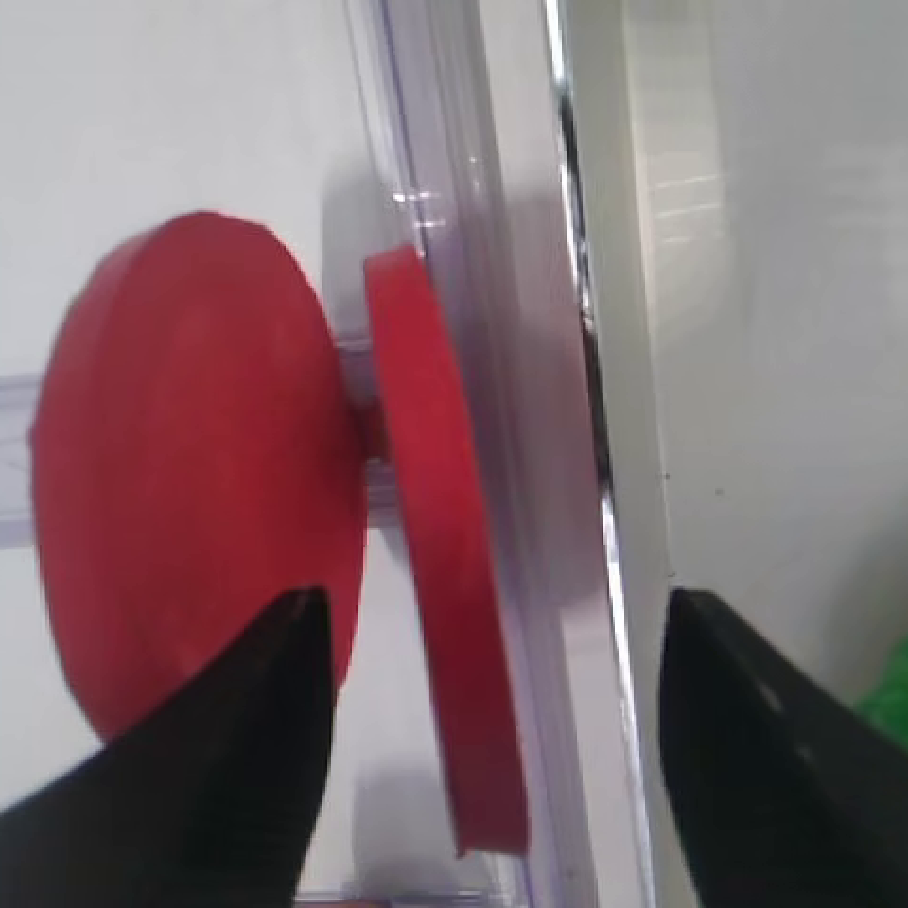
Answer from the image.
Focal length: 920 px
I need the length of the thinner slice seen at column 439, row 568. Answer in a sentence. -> It's about 7.5 centimetres long.
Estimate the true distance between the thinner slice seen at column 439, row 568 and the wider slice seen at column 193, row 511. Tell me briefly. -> Around 3.5 centimetres.
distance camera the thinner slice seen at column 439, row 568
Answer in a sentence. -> I'd estimate 9.7 centimetres.
